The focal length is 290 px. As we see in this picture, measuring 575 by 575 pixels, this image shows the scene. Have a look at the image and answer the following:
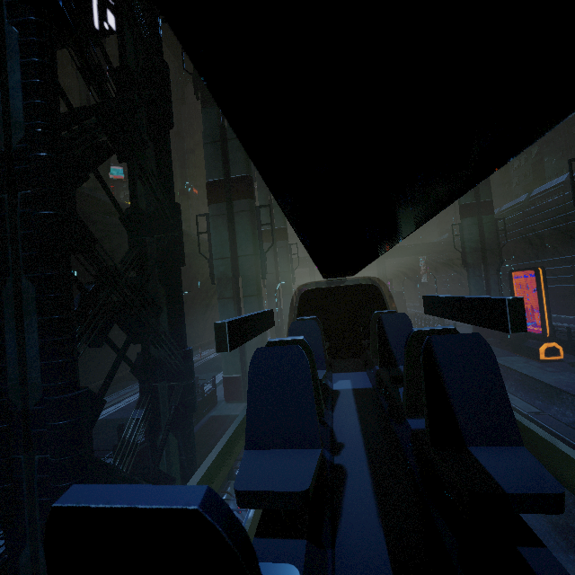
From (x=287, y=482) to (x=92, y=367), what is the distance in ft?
74.2

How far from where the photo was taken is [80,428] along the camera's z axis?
325 cm

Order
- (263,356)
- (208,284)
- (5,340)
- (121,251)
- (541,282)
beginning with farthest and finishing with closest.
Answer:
(208,284), (121,251), (541,282), (5,340), (263,356)

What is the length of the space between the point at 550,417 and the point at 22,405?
13953 millimetres

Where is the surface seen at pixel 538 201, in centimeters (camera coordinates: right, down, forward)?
(2798, -956, 3203)

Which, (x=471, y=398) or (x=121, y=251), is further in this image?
(x=121, y=251)

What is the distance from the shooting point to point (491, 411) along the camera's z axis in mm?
1783

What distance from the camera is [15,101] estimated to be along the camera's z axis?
334 centimetres

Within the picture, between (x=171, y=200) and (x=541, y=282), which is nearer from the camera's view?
(x=171, y=200)

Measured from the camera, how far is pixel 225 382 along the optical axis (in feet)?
42.7

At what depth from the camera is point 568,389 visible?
11.1 metres

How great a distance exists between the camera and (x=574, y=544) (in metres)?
5.94

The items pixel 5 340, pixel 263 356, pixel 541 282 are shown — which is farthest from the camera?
pixel 541 282

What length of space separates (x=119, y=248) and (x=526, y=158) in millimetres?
67557

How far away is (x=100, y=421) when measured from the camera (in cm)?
1225

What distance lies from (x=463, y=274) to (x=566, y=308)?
72.0ft

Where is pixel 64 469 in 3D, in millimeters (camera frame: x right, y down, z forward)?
(-2434, 1984, 3135)

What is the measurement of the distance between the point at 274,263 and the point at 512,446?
878 inches

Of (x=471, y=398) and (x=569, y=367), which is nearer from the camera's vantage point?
(x=471, y=398)

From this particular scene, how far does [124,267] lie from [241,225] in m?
8.05

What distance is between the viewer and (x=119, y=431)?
845 cm

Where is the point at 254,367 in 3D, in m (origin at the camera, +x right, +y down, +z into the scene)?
(-0.24, 0.58, 2.10)

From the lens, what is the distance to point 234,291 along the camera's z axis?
1347 centimetres
